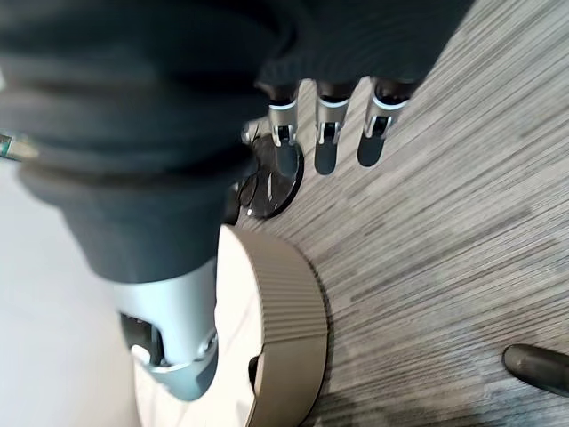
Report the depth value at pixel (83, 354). ~86.4 cm
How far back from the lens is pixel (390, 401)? ~61.1 cm
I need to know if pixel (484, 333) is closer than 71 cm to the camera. yep
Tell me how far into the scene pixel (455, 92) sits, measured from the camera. ~64.3 cm
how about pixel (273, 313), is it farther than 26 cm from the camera yep
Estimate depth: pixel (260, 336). ~57.4 cm
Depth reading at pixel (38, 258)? ~94.6 cm
